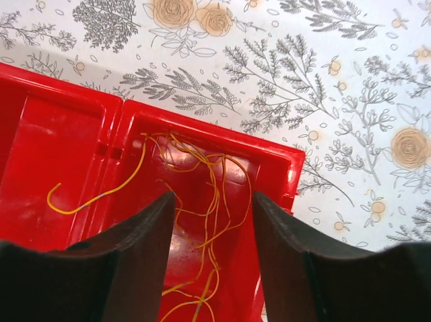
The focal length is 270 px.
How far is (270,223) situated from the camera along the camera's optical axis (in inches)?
3.89

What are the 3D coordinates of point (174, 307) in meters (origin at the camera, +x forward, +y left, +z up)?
(0.234, 0.037, -0.128)

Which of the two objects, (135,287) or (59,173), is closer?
(135,287)

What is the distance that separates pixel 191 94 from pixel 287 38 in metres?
0.105

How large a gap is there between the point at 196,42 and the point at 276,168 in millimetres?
142

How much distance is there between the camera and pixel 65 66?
237mm

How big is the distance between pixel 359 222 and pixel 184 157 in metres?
0.178

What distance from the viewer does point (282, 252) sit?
82 mm

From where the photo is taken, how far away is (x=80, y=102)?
0.164 m

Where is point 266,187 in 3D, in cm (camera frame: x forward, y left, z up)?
(19.5, -3.7, -1.7)

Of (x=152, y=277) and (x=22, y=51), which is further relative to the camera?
(x=22, y=51)

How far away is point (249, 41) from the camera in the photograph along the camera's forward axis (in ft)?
0.803

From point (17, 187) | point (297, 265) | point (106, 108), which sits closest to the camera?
point (297, 265)

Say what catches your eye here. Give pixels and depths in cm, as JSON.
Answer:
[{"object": "red bin", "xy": [60, 154], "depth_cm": 23.5}]

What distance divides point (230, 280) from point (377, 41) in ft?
0.850

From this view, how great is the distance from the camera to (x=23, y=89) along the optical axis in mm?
166

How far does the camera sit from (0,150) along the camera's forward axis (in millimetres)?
221

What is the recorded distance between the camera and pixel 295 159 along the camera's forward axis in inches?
6.65
